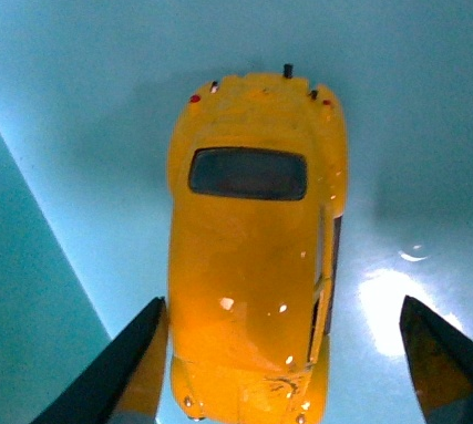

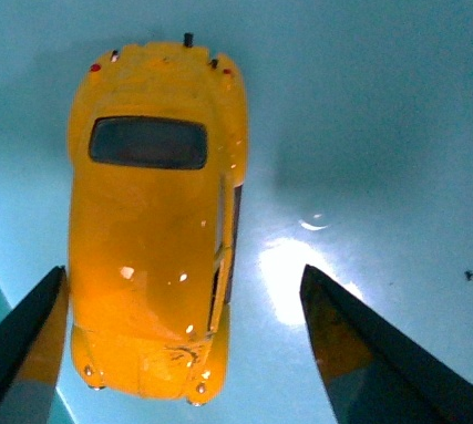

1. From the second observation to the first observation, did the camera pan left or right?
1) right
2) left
2
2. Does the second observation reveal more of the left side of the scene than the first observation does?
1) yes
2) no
2
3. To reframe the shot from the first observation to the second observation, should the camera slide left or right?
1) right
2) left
1
